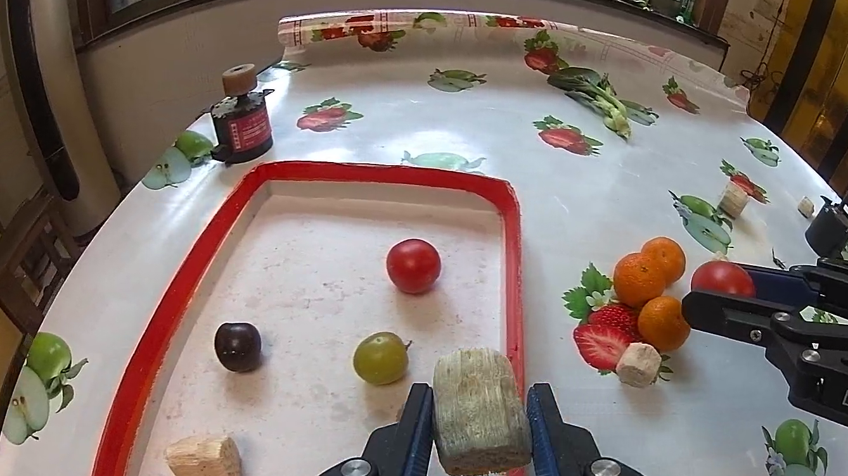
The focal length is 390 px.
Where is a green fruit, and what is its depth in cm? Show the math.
Position in the image: (380, 359)
Edges: (353, 356), (408, 361)
Apparent size = sqrt((408 - 353)**2 + (361 - 356)**2) = 55 px
True size ~ 2.7 cm
Depth = focal length * true size / apparent size = 390 * 2.7 / 55 = 19.1 cm
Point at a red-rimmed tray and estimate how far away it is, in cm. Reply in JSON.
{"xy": [513, 285], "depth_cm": 22.4}
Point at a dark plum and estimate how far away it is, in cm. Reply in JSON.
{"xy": [237, 346], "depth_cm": 17.3}
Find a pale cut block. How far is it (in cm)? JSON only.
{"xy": [480, 414], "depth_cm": 10.4}
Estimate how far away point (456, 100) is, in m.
0.433
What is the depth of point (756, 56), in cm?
100.8
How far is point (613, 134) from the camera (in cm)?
43.0
